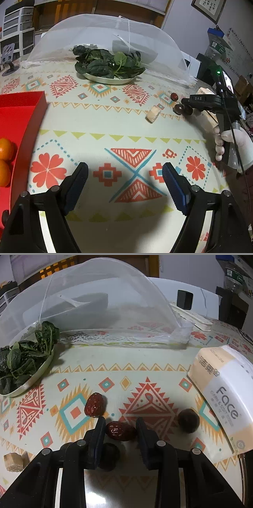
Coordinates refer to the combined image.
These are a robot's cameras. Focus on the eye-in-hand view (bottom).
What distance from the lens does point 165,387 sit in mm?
157

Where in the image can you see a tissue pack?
(234, 399)

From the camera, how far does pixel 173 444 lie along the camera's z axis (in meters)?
0.11

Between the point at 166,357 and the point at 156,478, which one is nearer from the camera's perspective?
the point at 156,478

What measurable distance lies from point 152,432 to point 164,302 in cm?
20.3

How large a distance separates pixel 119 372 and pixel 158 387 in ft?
0.20

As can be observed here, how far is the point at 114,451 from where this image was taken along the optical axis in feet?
0.31

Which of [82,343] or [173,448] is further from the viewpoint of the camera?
[82,343]

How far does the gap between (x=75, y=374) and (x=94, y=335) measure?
9.3 cm

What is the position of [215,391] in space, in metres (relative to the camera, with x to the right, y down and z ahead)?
(0.104, 0.010, 0.110)

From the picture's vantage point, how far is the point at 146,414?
134 millimetres

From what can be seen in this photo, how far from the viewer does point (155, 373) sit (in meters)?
0.17

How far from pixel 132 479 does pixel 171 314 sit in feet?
0.78

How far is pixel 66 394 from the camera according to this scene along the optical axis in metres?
0.16

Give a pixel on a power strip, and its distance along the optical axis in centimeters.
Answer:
(193,318), 27.7 centimeters

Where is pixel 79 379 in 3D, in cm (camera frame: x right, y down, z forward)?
(-7.2, -0.4, 17.2)

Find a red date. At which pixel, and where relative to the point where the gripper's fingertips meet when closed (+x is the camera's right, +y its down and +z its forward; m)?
(120, 431), offset (0.001, 0.002, -0.020)

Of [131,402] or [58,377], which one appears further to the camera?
[58,377]

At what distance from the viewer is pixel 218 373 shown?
4.07 inches

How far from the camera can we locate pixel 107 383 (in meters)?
0.17

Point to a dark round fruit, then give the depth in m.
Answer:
(188, 420), 0.105 m

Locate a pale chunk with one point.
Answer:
[13, 461]
